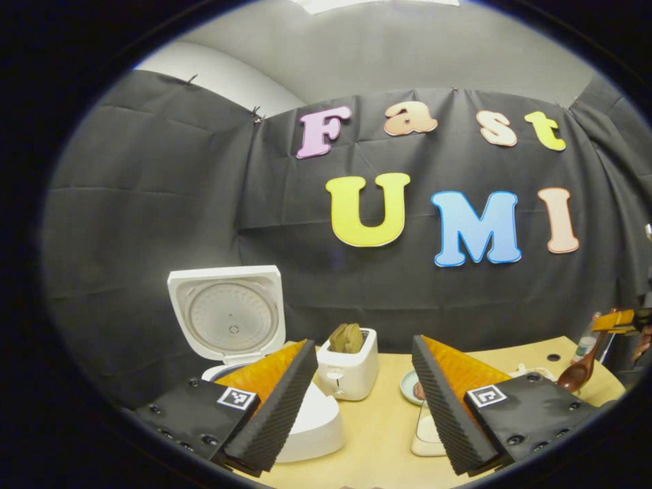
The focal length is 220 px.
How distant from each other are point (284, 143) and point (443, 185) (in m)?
0.864

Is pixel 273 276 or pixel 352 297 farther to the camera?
pixel 352 297

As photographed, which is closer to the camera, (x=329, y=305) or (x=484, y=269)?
(x=484, y=269)

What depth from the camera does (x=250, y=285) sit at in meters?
0.450

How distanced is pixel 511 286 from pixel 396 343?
0.551 m

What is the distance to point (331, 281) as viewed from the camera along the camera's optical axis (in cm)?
91.7

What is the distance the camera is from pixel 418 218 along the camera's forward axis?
0.774 meters

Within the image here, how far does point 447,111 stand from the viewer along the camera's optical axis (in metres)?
0.705

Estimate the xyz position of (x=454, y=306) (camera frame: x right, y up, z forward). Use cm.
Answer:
(48.6, -27.7, 69.4)

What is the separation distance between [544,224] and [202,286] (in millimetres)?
1142

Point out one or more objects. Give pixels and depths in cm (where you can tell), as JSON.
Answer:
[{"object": "white rice cooker", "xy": [319, 424]}, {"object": "spoon", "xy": [577, 373]}, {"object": "small plate", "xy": [409, 388], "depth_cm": 47.1}, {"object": "white toaster", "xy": [349, 370], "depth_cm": 45.0}]

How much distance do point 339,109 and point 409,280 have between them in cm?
104.2

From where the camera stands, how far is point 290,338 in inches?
39.10

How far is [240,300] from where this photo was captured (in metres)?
0.449

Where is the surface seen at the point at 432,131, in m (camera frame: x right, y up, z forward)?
(0.446, 0.580, 0.747)

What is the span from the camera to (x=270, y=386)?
0.273ft

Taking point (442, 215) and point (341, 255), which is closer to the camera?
point (442, 215)

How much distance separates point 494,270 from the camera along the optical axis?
0.624 meters
